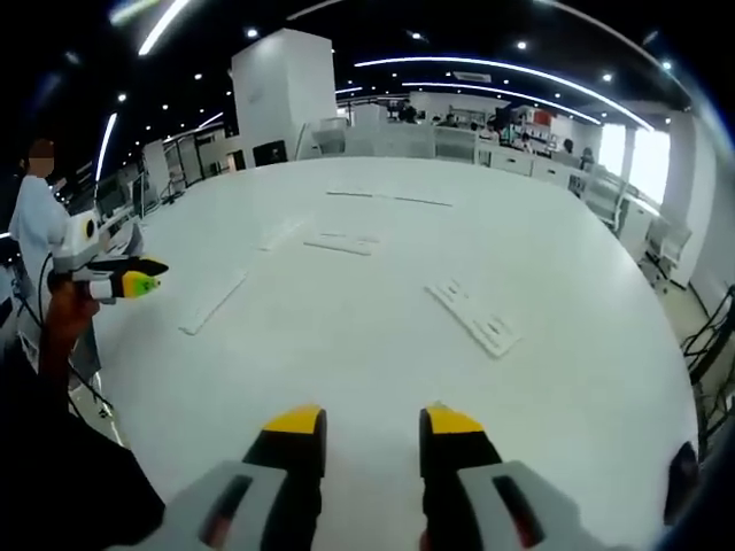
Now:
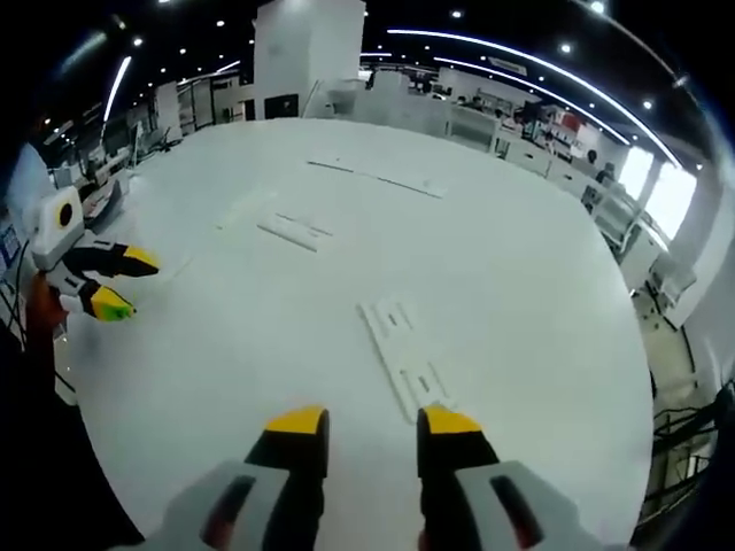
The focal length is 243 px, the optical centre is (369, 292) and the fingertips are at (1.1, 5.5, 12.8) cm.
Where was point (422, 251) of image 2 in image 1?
[454, 245]
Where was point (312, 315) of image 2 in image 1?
[387, 299]
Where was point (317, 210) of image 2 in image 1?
[356, 227]
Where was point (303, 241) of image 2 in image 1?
[354, 249]
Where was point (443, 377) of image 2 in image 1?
[506, 341]
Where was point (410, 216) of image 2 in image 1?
[434, 222]
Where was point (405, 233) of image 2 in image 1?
[436, 234]
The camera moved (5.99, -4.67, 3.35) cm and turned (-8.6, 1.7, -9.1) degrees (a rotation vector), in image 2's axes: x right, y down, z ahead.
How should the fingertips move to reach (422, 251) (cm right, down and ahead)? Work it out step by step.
In image 1: (454, 245)
Lens distortion: too large to triangulate
Depth by eye ≈ 27.1 cm
Right of the camera ≈ 6.0 cm
Down from the camera ≈ -4.7 cm
Offset = (right, down, depth) − fingertips = (6.0, -4.7, 27.1) − (1.1, 5.5, 12.8) = (4.9, -10.2, 14.3) cm
Would closing now pinch that exact spot? no
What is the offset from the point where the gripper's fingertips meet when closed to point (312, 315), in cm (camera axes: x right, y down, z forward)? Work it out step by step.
In image 1: (387, 299)
Lens distortion: small
With the camera's turn undone = (387, 299) rotated by (8.6, -1.7, 9.1) degrees = (381, 265)
Shift in x = 381 − 312 = 69 px
Pixels from centre = 381 − 369 = 12 px
Depth = (focal length × move right − pixels from centre × move ahead) / shift = (243 × 5.99 − 12 × 3.35) / 69 = (1455.57 − 40.2) / 69 = 1415.37 / 69 = 20.5 cm
Right of the camera = (x − centre x) × depth / focal length = (312 − 369) × 20.5 / 243 = -4.8 cm
Down from the camera = (y − centre y) × depth / focal length = (315 − 292) × 20.5 / 243 = 1.9 cm
Offset = (right, down, depth) − fingertips = (-4.8, 1.9, 20.5) − (1.1, 5.5, 12.8) = (-5.9, -3.6, 7.7) cm
Would closing now pinch that exact spot? no
